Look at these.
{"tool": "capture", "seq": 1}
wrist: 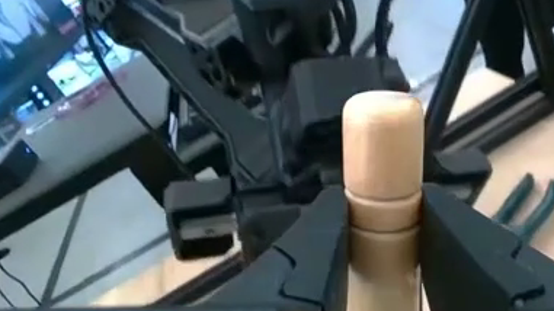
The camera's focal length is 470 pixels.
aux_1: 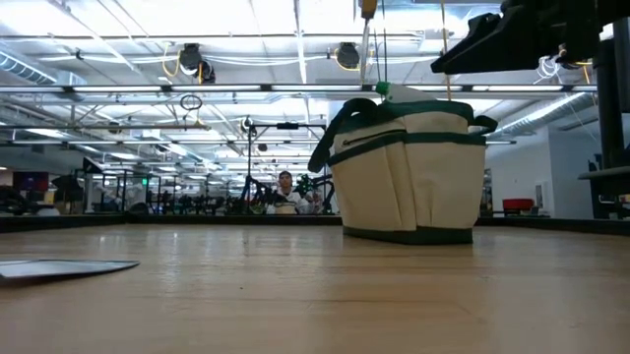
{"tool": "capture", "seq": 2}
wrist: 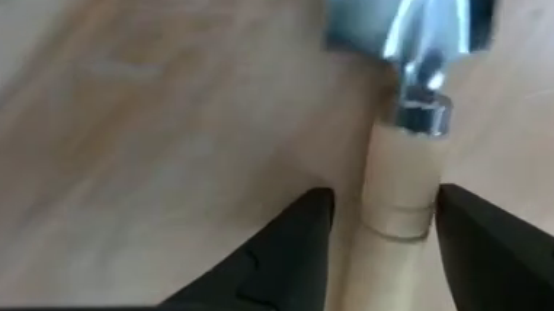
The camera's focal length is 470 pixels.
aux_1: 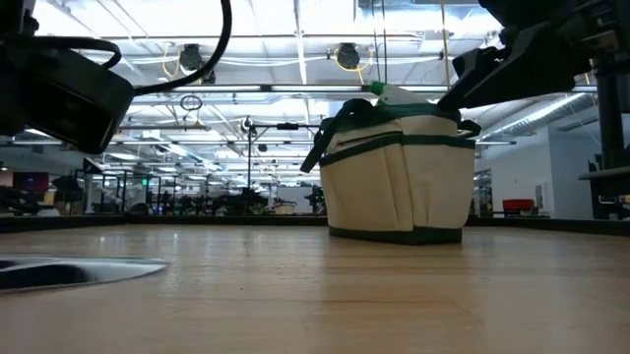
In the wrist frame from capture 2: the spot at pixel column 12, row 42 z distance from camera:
0.068 meters
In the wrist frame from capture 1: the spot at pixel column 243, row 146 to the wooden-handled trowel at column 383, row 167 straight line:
0.225 meters
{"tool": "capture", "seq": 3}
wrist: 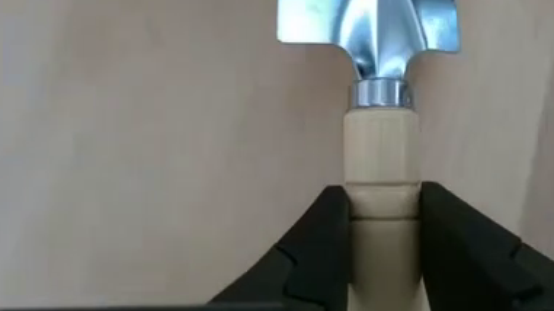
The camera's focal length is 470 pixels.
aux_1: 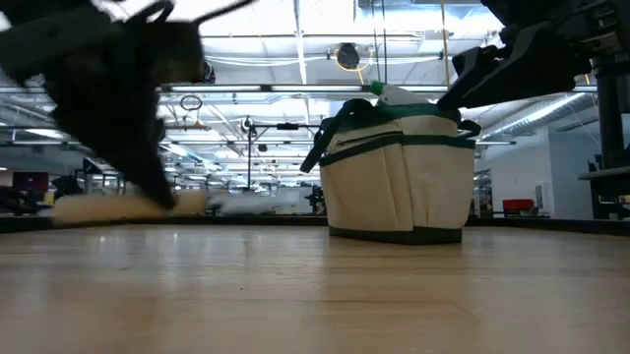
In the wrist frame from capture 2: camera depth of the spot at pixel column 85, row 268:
0.088 meters
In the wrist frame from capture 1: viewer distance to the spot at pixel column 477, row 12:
0.472 meters
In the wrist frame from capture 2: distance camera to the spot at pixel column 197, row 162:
0.085 meters
